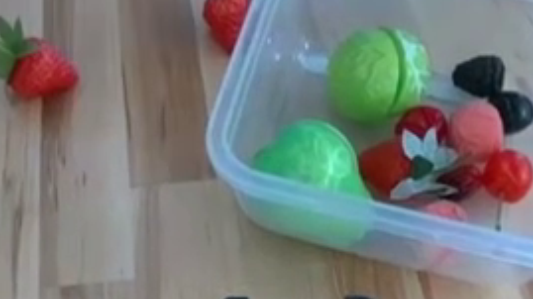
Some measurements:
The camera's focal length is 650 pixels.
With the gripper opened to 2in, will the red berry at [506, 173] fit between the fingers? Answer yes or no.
Yes
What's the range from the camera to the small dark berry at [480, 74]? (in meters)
It's about 0.336m away.
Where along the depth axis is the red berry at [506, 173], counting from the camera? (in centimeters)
The depth is 31.0cm.
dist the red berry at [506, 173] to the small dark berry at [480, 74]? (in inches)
Best guess: 2.3in.
